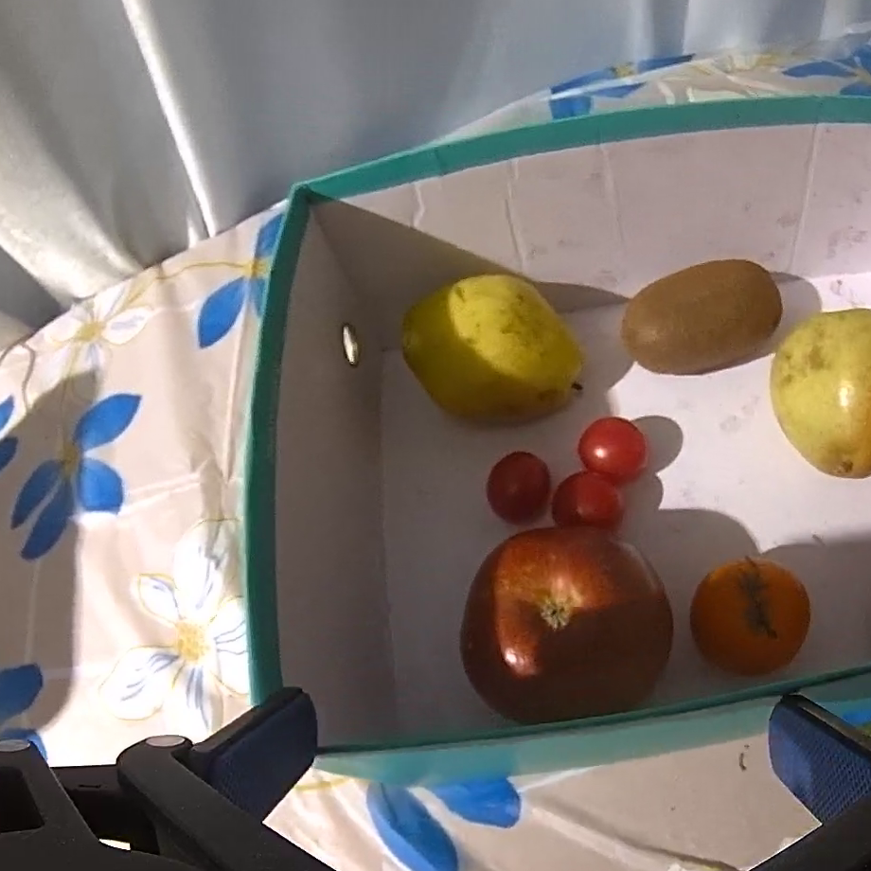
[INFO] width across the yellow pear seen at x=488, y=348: 6.0cm.
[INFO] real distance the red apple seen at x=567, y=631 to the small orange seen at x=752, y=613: 6.2cm.
